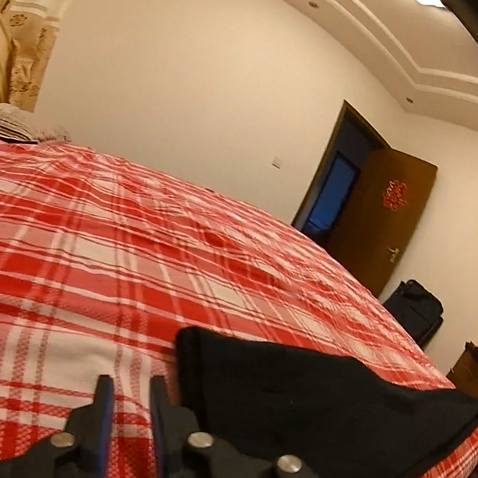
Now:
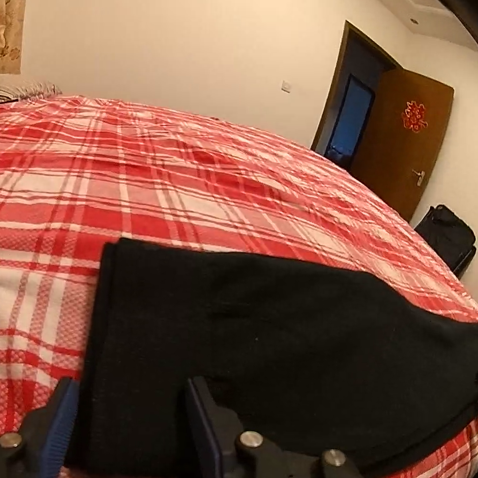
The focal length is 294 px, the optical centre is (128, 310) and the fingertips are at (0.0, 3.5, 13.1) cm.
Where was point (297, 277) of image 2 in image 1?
[303, 361]
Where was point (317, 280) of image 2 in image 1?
[314, 362]
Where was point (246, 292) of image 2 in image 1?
[277, 378]
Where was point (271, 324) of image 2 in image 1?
[287, 397]
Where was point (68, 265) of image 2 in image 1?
[144, 341]
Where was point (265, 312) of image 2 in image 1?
[286, 388]
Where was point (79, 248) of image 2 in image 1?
[151, 327]
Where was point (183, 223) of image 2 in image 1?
[216, 310]
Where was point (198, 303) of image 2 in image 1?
[254, 383]
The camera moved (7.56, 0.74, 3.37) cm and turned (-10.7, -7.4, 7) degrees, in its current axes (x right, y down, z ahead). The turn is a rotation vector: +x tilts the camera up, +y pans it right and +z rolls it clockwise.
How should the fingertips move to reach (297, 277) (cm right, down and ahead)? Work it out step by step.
Match in image 1: (303, 361)
Lens distortion: too large to triangulate
Depth by eye ≈ 16.2 cm
Right of the camera ≈ 10.6 cm
Down from the camera ≈ -2.1 cm
Offset = (right, down, depth) - fingertips = (10.6, -2.1, 16.2) - (0.0, 3.5, 13.1) = (10.6, -5.6, 3.1) cm
Between the fingers? no
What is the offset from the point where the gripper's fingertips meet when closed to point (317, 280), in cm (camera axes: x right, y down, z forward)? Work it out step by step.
Match in image 1: (314, 362)
Lens distortion: too large to triangulate
Depth by eye ≈ 16.6 cm
Right of the camera ≈ 12.6 cm
Down from the camera ≈ -2.0 cm
Offset = (right, down, depth) - fingertips = (12.6, -2.0, 16.6) - (0.0, 3.5, 13.1) = (12.6, -5.5, 3.5) cm
Between the fingers? no
